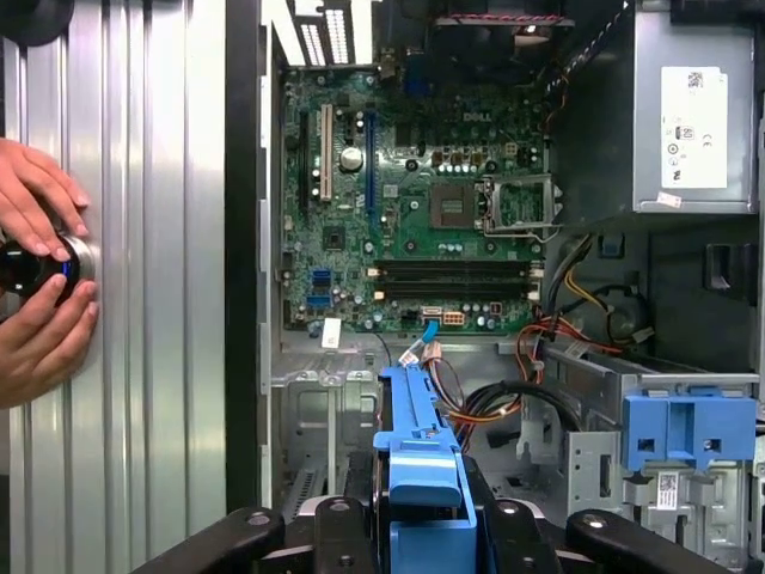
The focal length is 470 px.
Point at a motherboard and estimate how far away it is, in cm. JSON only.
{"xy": [418, 200], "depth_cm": 44.4}
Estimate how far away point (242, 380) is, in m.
0.288
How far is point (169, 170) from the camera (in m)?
0.455
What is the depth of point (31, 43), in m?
0.447
